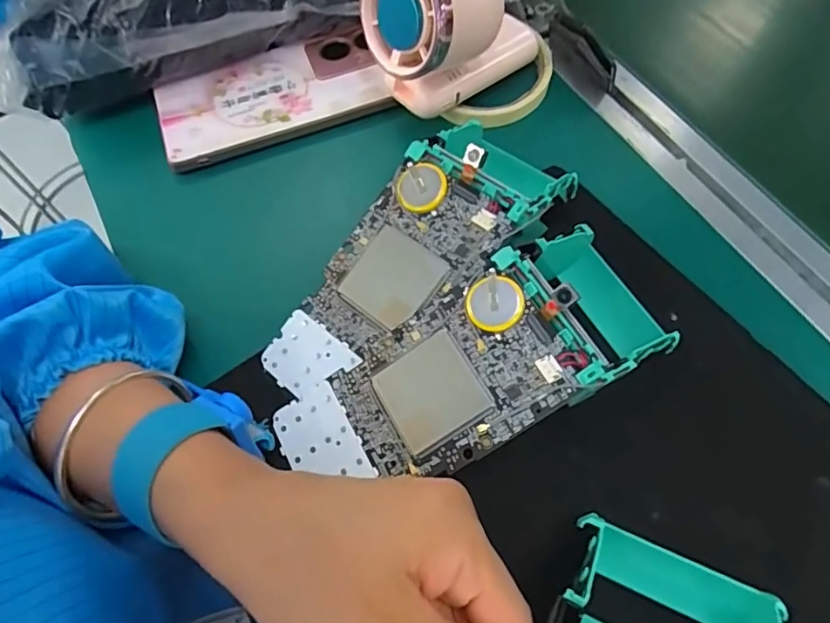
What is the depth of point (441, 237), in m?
0.249
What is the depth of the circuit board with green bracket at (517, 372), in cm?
24.0
